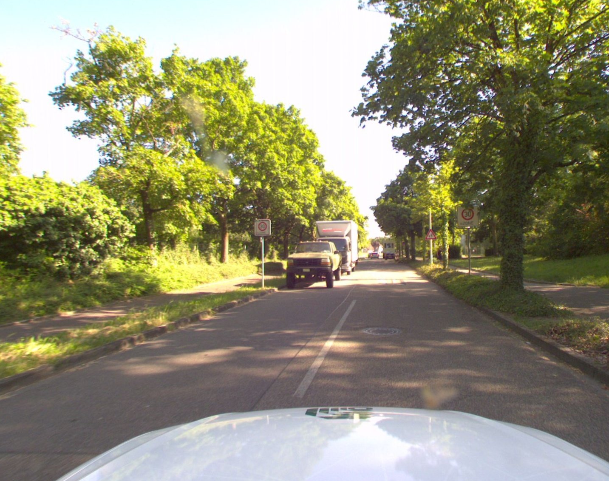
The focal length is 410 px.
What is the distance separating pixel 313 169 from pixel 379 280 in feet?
24.0

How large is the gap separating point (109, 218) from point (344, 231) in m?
15.6

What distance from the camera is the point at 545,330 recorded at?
22.7 feet

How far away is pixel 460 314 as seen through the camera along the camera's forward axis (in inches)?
382

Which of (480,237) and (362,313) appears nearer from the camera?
(362,313)

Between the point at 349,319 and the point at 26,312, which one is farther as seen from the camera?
the point at 26,312

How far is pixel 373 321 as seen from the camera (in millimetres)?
8913

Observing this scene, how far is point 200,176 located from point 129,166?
292cm

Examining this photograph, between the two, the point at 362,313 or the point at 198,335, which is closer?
the point at 198,335

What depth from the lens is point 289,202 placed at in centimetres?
2546

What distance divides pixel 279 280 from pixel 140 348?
14.6 meters

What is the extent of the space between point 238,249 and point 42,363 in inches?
967

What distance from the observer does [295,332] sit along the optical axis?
7.85 m

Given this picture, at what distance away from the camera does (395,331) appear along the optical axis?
772cm

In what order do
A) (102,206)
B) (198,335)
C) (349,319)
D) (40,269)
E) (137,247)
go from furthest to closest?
(137,247), (102,206), (40,269), (349,319), (198,335)

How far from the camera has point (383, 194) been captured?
47.6 m

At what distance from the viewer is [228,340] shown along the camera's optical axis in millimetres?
7362

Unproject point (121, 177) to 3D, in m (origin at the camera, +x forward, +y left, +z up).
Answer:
(15.13, 6.37, 2.17)

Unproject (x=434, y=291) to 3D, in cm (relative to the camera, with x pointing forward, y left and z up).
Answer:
(1547, -508, -194)

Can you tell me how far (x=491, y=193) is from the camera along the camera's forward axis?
13081mm

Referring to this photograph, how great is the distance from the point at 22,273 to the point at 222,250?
13.3m

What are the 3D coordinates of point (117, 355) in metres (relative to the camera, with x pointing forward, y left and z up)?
(6.71, 2.92, -1.80)

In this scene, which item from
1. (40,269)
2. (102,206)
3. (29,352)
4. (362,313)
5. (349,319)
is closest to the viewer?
(29,352)
